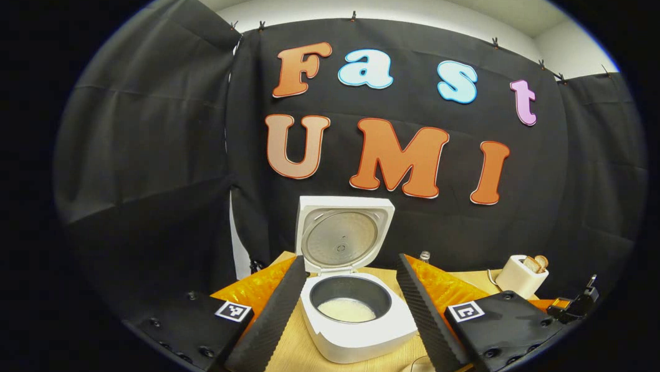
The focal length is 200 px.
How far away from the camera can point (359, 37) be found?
24.86 inches

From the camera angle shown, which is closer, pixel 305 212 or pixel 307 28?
pixel 305 212

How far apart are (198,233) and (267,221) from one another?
0.374 meters

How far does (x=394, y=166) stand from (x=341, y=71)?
0.487 m

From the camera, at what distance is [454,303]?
6.9cm

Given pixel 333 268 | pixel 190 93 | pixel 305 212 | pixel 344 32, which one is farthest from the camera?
pixel 344 32

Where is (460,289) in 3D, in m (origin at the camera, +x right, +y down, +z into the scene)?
(0.071, 0.068, 0.079)

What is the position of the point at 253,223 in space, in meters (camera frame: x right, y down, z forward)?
(-0.399, 0.225, 0.973)

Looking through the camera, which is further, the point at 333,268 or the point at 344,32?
the point at 344,32

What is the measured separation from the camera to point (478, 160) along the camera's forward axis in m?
0.615

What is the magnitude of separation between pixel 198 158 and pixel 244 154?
0.235 meters

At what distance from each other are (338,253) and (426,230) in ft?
1.462

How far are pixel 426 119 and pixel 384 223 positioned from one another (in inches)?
18.95

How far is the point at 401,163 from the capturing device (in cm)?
68.8

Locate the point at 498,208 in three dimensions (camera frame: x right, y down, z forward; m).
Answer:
(0.717, 0.120, 0.622)

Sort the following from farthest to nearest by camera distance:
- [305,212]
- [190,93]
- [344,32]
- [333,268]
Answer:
[344,32] → [190,93] → [333,268] → [305,212]

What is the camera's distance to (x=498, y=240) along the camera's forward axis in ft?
2.101

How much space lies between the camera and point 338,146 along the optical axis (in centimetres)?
74.0

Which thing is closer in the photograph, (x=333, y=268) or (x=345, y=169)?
(x=333, y=268)

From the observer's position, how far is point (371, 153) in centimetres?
70.7

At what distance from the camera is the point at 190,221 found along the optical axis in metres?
0.666

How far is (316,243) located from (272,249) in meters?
0.721

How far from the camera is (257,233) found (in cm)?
99.2
